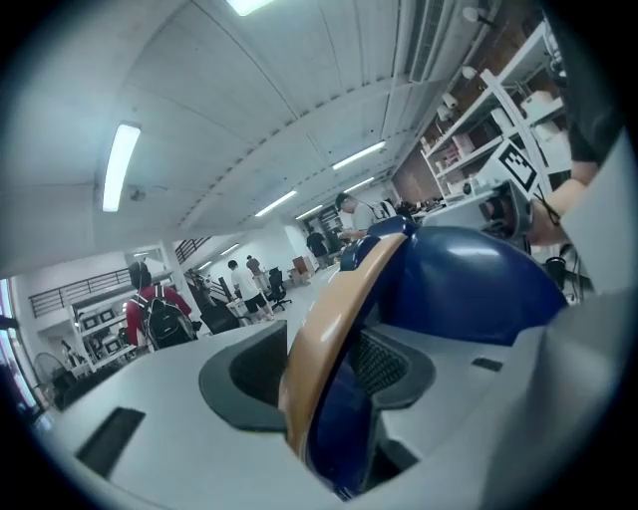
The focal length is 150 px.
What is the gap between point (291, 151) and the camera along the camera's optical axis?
2.349 meters

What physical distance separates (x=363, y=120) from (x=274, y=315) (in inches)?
176.56

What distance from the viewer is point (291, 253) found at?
4911 millimetres

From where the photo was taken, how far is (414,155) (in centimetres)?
350.7

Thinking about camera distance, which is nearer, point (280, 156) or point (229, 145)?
point (229, 145)

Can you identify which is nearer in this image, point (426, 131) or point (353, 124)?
point (353, 124)

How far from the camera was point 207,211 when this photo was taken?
110.29 inches

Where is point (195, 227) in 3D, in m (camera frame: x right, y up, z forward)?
(-2.971, 0.553, 3.076)

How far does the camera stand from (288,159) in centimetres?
255.9

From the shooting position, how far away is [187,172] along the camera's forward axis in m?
1.554

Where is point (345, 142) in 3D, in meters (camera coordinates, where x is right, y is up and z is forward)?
(0.586, 2.239, 2.715)

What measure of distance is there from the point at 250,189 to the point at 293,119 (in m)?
1.789

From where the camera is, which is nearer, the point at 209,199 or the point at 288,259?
the point at 209,199

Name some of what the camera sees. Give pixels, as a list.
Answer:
- railed mezzanine [69, 299]

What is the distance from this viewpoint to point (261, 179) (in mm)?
2794

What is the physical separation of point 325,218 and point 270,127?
3.812 metres

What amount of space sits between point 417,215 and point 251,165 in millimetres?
4371

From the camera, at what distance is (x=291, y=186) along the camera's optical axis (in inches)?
148.85
